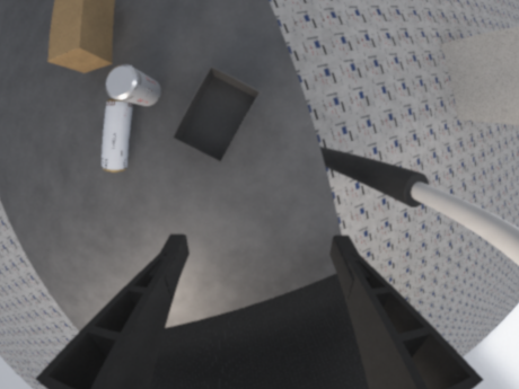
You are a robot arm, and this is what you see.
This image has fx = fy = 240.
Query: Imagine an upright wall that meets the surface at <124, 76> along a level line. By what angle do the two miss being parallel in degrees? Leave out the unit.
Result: 90
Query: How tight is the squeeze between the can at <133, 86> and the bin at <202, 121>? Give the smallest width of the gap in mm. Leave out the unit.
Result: 73
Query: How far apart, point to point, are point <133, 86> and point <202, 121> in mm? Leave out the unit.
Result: 163
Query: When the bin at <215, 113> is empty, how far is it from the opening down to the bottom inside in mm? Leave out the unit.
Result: 67
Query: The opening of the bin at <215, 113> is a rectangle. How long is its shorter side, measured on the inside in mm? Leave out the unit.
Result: 89
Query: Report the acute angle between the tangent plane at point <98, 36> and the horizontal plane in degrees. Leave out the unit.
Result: 90
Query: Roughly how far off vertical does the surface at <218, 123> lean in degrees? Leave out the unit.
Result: 90
